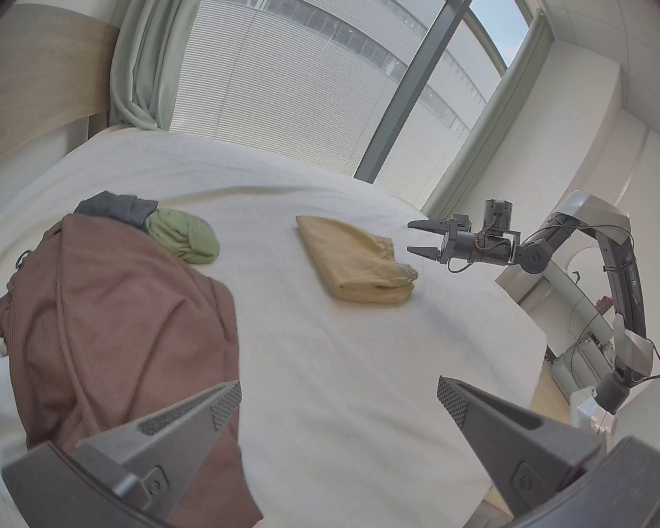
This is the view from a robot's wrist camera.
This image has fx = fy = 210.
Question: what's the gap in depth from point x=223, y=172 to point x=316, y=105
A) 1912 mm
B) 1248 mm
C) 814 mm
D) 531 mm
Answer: D

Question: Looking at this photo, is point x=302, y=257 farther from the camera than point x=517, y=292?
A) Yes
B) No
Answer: B

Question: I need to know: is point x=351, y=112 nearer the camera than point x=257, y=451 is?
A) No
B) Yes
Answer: A

